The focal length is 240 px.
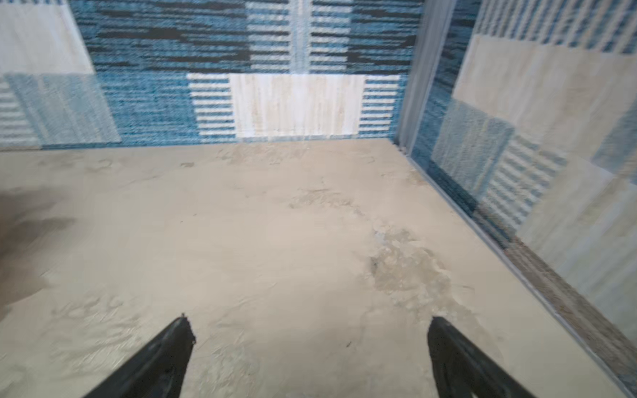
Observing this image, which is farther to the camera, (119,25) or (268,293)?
(119,25)

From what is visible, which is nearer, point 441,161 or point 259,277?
point 259,277

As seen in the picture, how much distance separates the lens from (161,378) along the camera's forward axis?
0.08 m

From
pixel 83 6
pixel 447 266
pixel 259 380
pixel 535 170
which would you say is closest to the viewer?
pixel 259 380

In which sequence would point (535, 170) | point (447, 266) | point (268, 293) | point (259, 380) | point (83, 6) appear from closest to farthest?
point (259, 380)
point (268, 293)
point (447, 266)
point (535, 170)
point (83, 6)

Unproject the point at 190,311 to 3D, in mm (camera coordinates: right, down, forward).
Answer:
(-108, 89, 202)

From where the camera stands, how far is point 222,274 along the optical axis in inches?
9.13

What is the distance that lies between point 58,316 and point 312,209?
9.89 inches

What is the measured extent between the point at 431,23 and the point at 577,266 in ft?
1.28

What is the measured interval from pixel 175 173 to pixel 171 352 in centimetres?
33.1

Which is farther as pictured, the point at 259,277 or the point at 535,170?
the point at 535,170

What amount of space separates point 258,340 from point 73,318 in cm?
15.2

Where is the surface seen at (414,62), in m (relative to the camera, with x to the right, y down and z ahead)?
(0.178, -0.238, 0.457)

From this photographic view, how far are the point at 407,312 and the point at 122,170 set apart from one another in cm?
41.8

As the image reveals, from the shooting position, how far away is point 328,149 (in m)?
0.45

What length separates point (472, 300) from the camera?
9.11 inches

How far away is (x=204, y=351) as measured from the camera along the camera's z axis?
0.593ft

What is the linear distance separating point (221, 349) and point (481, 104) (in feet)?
1.40

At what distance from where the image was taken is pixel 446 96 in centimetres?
42.5

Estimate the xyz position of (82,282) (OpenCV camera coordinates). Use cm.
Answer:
(-21.5, 7.1, 21.3)

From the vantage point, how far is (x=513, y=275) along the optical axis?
257mm

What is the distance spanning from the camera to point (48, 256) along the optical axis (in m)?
0.23

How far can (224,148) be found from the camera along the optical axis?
42.4cm
